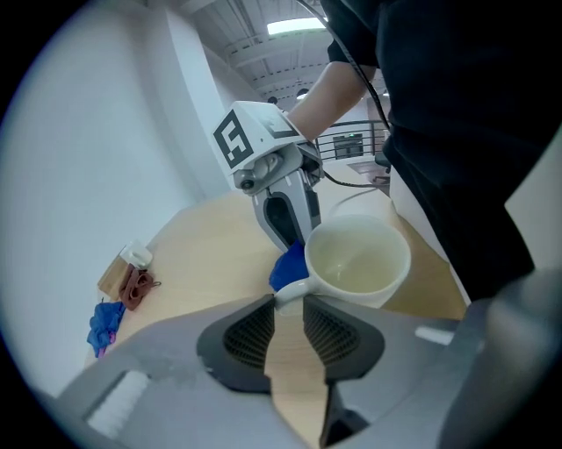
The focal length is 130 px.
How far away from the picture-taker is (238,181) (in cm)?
14.8

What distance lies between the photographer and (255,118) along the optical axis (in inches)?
4.04

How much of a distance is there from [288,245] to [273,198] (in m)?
0.068

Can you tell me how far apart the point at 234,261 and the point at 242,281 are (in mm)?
60

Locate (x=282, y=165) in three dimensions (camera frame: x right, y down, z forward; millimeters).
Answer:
(0, -69, 142)

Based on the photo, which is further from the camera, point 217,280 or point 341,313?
point 217,280

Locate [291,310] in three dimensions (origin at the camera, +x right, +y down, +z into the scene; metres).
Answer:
(0.007, 0.071, 0.100)

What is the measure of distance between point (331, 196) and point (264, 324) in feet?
1.163

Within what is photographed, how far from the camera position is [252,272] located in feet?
0.768

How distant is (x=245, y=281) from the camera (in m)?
0.219

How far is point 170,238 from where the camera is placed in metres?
0.450

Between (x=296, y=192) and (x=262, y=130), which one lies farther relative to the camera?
(x=296, y=192)

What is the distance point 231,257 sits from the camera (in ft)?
0.920

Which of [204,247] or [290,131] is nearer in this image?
[290,131]

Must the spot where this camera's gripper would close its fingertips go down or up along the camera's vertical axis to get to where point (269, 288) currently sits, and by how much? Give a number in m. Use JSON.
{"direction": "down", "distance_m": 0.048}

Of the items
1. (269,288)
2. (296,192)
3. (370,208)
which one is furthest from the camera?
(370,208)

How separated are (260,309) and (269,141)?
136mm

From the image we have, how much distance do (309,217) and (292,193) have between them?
34 millimetres

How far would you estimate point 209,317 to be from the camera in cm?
6.3

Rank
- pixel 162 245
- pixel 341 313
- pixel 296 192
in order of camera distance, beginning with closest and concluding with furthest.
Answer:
pixel 341 313 < pixel 296 192 < pixel 162 245

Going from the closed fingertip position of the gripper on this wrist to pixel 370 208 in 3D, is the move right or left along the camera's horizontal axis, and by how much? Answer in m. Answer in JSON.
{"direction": "right", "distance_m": 0.201}

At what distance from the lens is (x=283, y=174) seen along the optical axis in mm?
146

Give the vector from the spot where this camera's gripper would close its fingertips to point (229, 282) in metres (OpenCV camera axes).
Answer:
(-0.105, 0.053, 0.115)

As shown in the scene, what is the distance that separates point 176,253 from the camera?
1.147 feet

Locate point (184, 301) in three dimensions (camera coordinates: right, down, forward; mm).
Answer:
(-192, 150, 206)

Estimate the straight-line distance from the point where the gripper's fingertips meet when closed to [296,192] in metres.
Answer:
0.097

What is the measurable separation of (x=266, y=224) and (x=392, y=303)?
0.682 ft
